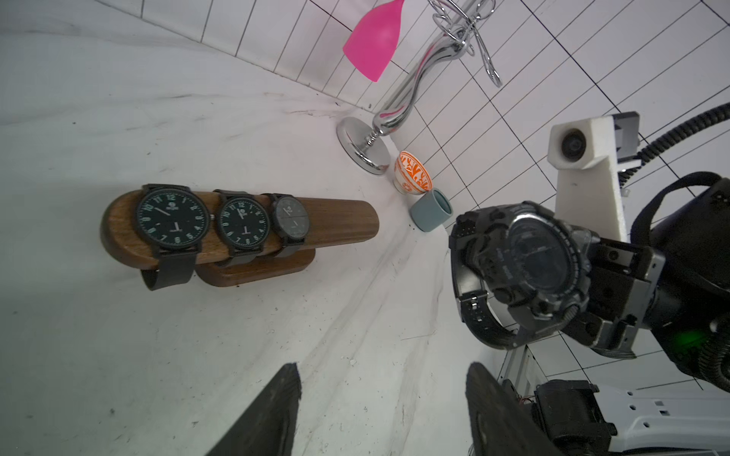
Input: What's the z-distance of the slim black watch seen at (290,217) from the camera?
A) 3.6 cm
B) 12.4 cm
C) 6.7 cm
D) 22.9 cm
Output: D
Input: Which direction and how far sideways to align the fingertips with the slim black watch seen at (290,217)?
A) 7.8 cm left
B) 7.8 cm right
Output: A
